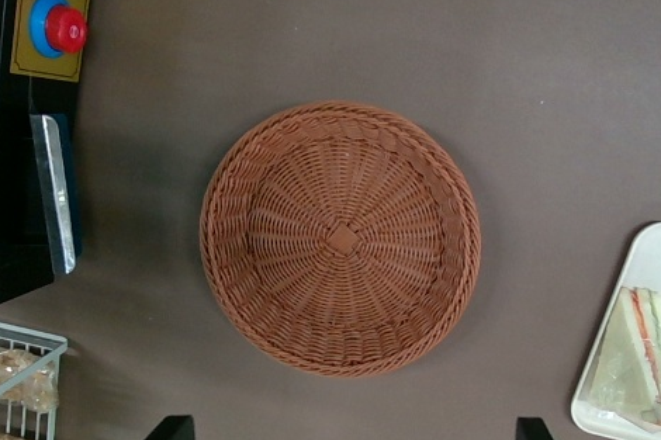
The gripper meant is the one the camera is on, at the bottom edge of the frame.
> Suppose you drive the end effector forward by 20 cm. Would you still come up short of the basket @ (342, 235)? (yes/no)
yes
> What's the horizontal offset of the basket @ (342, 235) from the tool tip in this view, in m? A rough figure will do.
That's 0.05 m to the left.
